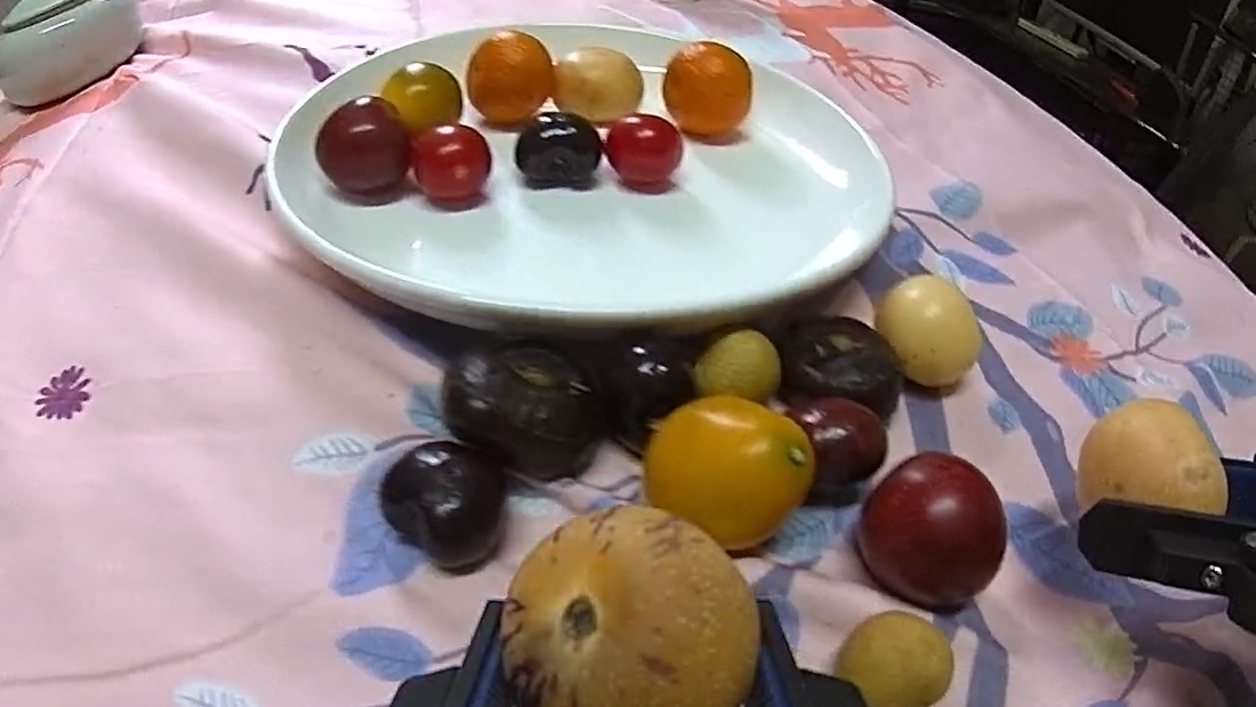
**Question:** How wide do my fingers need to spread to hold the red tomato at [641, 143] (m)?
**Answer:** The estimated width of the red tomato at [641, 143] is 0.031 m.

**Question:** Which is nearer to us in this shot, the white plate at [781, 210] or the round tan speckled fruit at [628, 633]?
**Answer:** Comparing the white plate at [781, 210] and the round tan speckled fruit at [628, 633], the smaller distance from the camera belongs to the round tan speckled fruit.

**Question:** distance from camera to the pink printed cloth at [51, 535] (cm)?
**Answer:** The pink printed cloth at [51, 535] lies at roughly 15.5 cm from the camera.

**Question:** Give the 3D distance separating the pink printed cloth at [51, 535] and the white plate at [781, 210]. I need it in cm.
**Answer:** Straight-line distance, the pink printed cloth at [51, 535] to the white plate at [781, 210]: 29.4 cm.

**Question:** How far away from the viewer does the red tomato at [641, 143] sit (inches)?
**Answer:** From where the picture was taken, the red tomato at [641, 143] is about 10.3 in away.

